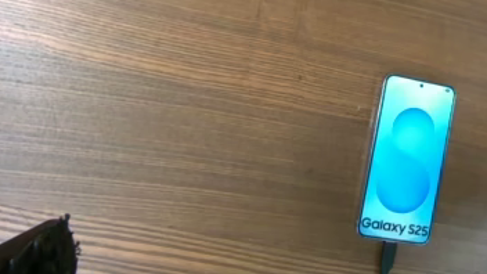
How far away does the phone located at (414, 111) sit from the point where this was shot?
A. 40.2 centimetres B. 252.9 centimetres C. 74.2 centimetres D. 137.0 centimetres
A
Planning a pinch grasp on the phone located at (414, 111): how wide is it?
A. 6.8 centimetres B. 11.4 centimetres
A
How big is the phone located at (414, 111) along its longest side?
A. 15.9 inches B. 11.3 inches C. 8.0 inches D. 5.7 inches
D
